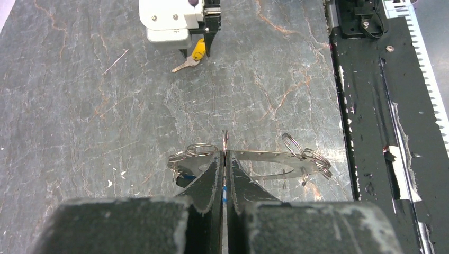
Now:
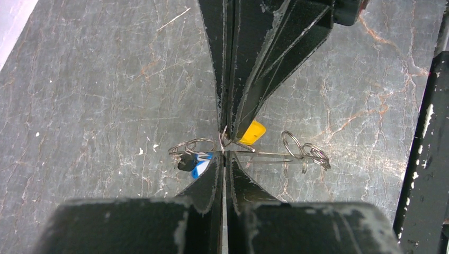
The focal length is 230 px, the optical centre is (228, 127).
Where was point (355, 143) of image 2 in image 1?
[295, 112]
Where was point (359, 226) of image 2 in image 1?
on the gripper
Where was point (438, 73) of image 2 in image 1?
[335, 43]
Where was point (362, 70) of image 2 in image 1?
[281, 56]
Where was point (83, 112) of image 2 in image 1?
[43, 166]
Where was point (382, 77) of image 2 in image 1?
[298, 57]
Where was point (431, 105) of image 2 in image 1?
[340, 66]
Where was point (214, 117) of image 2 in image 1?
[172, 130]
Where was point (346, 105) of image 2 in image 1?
[278, 85]
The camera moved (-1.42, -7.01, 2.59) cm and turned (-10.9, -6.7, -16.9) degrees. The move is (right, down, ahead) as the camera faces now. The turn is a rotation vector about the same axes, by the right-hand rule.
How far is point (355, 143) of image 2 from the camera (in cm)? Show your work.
Match in image 1: (295, 112)
Lens distortion: small
Corrected for the turn = (295, 112) rotated by (10.9, 6.7, 16.9) degrees = (335, 92)
Disparity in y = 92 − 143 = -51 px
Pixels from centre = 92 − 127 = -35 px
Depth = (focal length × move down − pixels from centre × move ahead) ÷ disparity = (230 × (-7.01) − (-35) × 2.59) ÷ (-51) = (-1612.3 − (-90.65)) ÷ (-51) = -1521.65 ÷ (-51) = 29.8 cm
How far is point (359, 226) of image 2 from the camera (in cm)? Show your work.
Match in image 1: it moves with the camera, so can't triangulate
Estimated depth ≈ 3.1 cm
